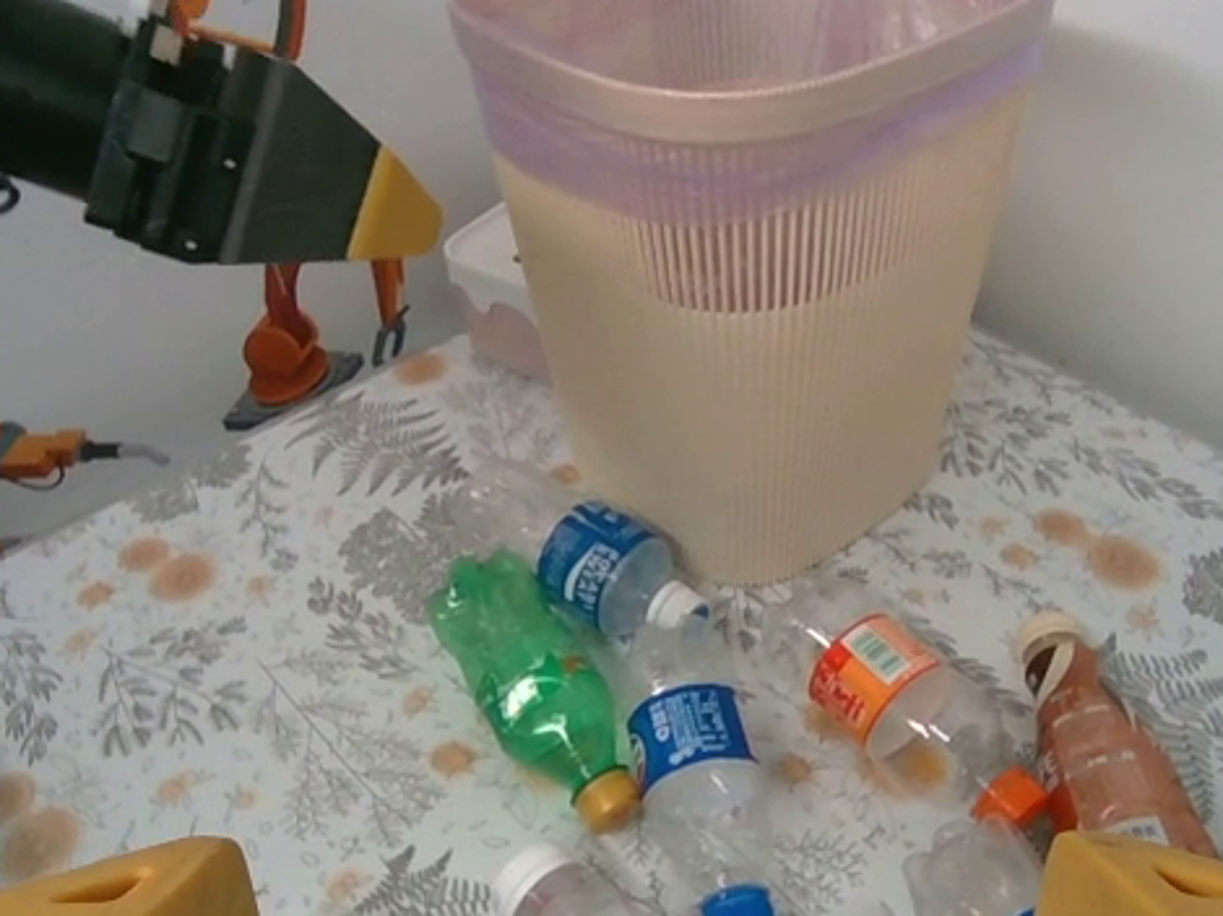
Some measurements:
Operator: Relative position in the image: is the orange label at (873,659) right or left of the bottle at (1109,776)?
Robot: Left
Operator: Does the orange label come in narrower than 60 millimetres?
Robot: Yes
